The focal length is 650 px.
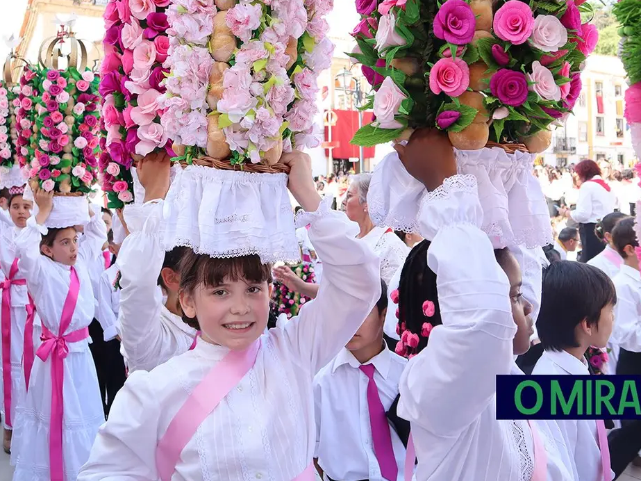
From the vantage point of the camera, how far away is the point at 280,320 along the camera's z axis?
2.10 m

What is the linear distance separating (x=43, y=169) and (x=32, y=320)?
115 centimetres

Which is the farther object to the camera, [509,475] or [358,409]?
[358,409]

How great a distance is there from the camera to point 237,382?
1858mm

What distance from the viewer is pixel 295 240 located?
1831mm

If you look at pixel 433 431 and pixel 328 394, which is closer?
pixel 433 431

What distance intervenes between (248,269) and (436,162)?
61 centimetres

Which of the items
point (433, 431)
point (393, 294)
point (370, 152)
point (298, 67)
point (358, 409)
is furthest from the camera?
point (370, 152)

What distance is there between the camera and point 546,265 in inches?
134

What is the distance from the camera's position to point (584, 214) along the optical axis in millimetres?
7591

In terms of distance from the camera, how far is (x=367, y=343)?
299 cm

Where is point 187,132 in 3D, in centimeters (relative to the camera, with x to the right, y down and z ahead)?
(-36, -29, 176)

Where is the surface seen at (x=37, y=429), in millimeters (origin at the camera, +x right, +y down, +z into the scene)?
(-1824, 1213, 4168)

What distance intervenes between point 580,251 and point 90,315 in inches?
262

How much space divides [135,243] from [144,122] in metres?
0.43

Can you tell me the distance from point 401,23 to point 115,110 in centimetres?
142

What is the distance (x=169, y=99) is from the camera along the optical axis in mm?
1772

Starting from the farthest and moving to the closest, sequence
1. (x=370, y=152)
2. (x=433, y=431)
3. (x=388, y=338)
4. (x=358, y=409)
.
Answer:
(x=370, y=152)
(x=388, y=338)
(x=358, y=409)
(x=433, y=431)

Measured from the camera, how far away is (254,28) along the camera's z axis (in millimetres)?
1720

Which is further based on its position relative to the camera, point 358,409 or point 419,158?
point 358,409

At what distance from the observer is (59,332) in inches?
164

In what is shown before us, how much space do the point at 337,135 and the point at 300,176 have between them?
77.8 ft

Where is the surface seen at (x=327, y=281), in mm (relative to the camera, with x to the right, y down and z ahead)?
(20, 120, 1890)
